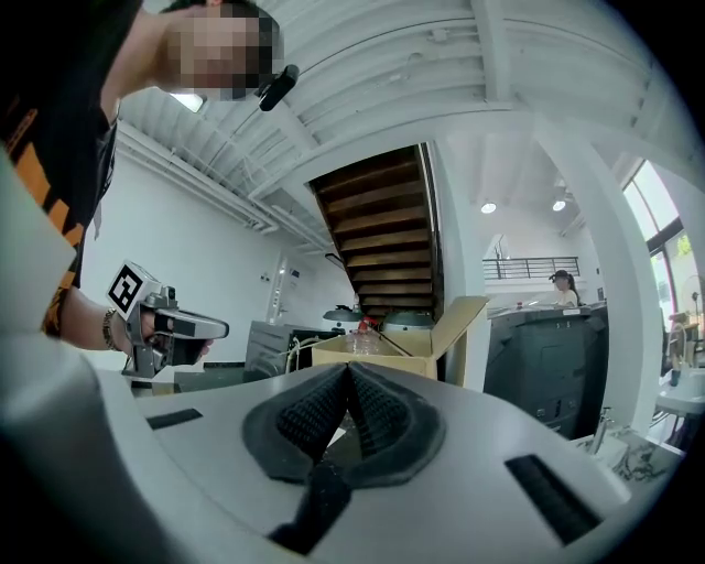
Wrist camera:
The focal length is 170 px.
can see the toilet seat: Nope.
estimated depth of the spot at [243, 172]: 1.79 m.
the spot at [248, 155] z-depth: 1.54 m.
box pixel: [386, 348]
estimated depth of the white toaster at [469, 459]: No white toaster in this image.
